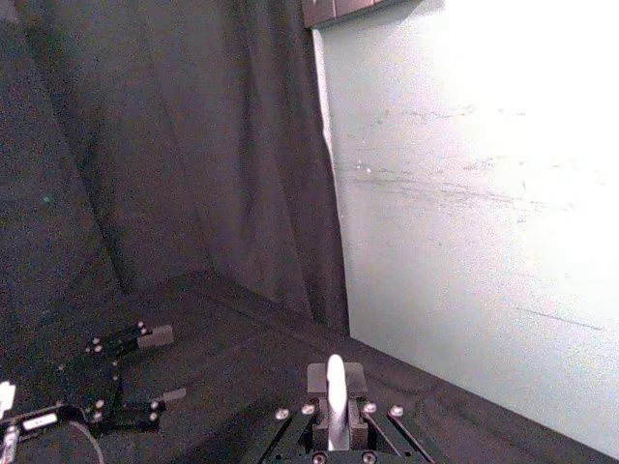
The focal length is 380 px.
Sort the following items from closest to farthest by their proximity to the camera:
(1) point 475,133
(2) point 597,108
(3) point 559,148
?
(2) point 597,108 < (3) point 559,148 < (1) point 475,133

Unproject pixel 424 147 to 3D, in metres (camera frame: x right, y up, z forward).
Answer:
(0.214, 0.159, 0.708)

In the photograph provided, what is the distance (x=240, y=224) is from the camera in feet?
2.86

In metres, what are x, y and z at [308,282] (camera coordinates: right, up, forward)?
(-0.002, -0.124, 0.942)

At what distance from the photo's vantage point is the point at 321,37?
79.3 centimetres

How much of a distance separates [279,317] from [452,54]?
51.7 cm

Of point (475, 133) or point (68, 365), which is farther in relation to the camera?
point (475, 133)

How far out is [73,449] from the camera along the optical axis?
412mm

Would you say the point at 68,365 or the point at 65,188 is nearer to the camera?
the point at 68,365

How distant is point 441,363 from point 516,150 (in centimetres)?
48.3

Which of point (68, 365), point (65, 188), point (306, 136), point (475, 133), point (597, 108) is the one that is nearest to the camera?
point (68, 365)

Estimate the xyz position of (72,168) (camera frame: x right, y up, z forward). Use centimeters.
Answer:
(-42.2, 11.4, 67.3)

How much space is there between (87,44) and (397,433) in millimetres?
766

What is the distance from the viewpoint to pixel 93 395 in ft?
1.05

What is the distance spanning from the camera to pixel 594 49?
492 millimetres

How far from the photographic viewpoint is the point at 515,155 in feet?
1.97

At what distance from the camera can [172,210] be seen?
31.63 inches

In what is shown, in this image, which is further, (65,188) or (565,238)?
(65,188)

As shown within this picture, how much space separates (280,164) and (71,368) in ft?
1.99

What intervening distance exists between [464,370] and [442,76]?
0.58 meters

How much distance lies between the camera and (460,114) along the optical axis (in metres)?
0.64

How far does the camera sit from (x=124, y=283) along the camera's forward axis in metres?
0.79

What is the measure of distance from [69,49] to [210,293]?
487 mm
